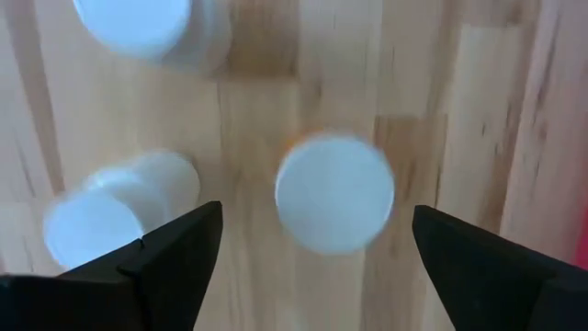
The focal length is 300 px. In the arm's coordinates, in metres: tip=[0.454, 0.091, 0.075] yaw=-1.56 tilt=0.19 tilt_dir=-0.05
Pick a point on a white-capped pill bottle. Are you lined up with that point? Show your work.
White-capped pill bottle: pixel (334, 193)
Where the gripper would land: (323, 217)
Error right in the image: about 0.004 m
Error up in the image: about 0.010 m
Image right, in the arm's axes = (cos(yaw), sin(yaw)) = (cos(-1.56), sin(-1.56)) = (0.011, -1.000)
Image up, in the arm's axes = (-sin(yaw), cos(yaw)) = (1.000, 0.011)
Move = error right * image right + error up * image up = 0.004 * (0.011, -1.000) + 0.010 * (1.000, 0.011) = (0.010, -0.004) m
Goal = tip + move = (0.454, 0.091) + (0.010, -0.004) = (0.464, 0.087) m
Distance to move = sqrt(0.010^2 + (-0.004)^2) = 0.011 m
Lined up (within 0.02 m)? 0.011 < 0.02, so yes
